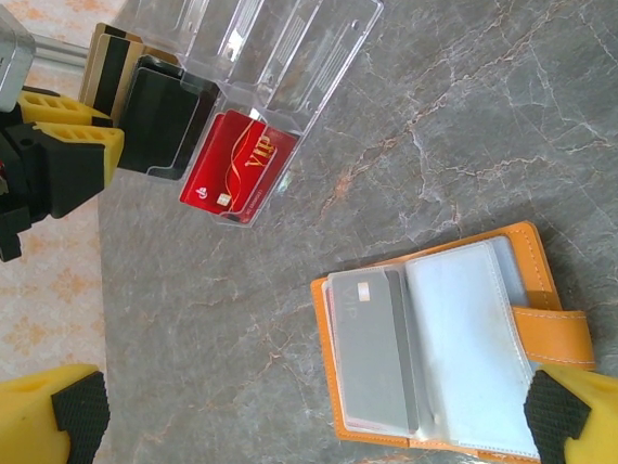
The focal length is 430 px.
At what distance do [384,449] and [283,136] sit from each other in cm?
21.6

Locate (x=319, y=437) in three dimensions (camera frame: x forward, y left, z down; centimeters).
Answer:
(30.1, -0.7, 14.5)

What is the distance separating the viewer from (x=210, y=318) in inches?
16.28

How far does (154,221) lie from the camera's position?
515 mm

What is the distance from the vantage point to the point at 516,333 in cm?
17.9

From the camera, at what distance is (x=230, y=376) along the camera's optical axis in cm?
38.9

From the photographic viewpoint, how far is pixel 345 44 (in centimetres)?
27.5

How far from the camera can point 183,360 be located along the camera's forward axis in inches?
18.13

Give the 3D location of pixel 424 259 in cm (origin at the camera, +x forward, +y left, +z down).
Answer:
(22.0, -6.0, 1.4)

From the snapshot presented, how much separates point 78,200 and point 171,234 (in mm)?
204

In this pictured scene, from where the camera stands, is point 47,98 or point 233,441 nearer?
point 47,98

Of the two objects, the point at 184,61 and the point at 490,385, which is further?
the point at 184,61

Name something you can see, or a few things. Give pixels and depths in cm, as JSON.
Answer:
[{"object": "card holder", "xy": [440, 347], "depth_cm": 21.4}]

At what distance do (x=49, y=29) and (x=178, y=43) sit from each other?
553mm

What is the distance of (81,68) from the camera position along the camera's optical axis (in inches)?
29.57

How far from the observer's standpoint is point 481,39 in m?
0.206

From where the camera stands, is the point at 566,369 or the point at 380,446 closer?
the point at 566,369

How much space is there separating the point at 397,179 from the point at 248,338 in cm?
19.9
